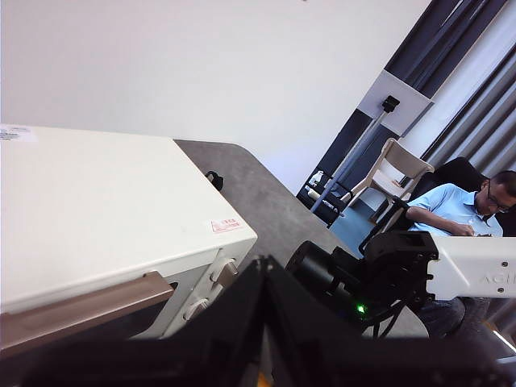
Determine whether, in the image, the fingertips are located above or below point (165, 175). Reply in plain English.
The fingertips appear below point (165, 175) in the image.
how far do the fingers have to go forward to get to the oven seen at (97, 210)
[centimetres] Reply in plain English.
The oven seen at (97, 210) is 19.6 cm ahead.
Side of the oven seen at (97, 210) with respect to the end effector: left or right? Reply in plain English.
Left, judging by the image.
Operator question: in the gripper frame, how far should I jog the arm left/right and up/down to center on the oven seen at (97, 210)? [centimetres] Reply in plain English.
It's 14.9 cm to the left and 5.7 cm down in the gripper's frame.
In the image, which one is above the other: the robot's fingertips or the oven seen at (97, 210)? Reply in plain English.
In the image, the oven seen at (97, 210) is above the robot's fingertips.
